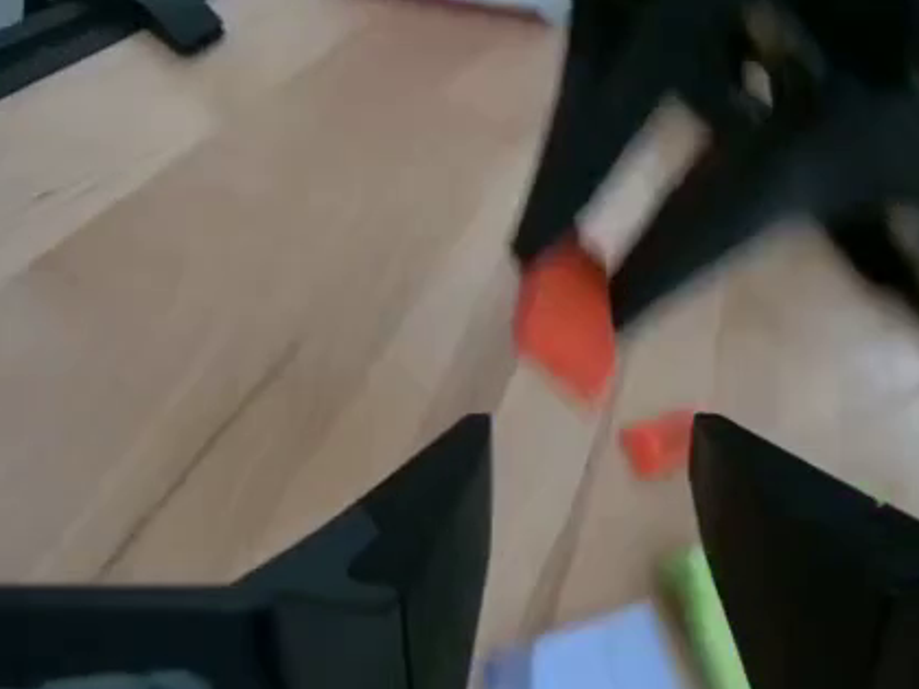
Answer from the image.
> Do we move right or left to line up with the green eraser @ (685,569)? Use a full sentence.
The green eraser @ (685,569) lies to the gripper's right.
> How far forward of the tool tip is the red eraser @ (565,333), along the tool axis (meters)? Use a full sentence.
The approach depth from the fingertips to the red eraser @ (565,333) is about 0.024 m.
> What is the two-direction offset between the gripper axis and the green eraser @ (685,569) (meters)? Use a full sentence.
To line the gripper up with the green eraser @ (685,569) in its own frame, it should move 0.047 m right and 0.118 m down.
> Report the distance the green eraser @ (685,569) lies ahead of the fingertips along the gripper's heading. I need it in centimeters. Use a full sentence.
Projected onto the approach axis, the distance from the fingertips to the green eraser @ (685,569) comes to 11.0 cm.
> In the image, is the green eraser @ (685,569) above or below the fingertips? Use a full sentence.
The green eraser @ (685,569) appears below the fingertips in the image.
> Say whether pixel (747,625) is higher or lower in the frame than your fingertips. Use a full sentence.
Pixel (747,625) is lower in the frame.
